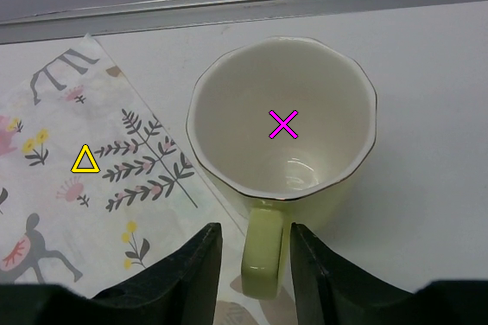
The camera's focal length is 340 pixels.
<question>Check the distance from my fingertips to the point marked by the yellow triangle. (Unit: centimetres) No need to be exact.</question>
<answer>Around 20 centimeters, I'd say.</answer>
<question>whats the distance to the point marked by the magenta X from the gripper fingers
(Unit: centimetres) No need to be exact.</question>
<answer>The point marked by the magenta X is 7 centimeters away.</answer>
